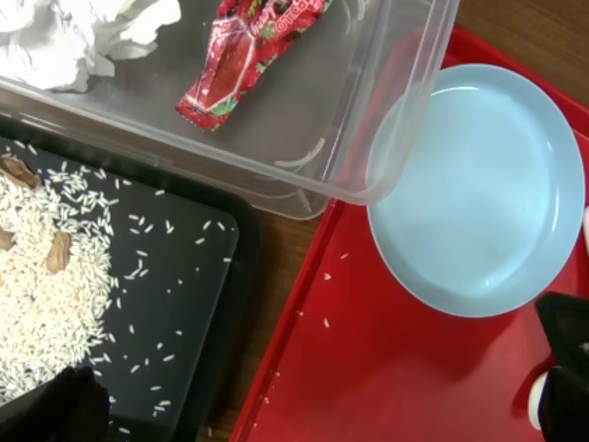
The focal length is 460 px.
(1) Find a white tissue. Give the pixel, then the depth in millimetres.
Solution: (72, 20), 264mm
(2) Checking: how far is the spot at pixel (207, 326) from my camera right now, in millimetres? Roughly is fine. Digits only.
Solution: 304
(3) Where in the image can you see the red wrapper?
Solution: (260, 41)
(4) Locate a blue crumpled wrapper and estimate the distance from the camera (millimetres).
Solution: not in the image
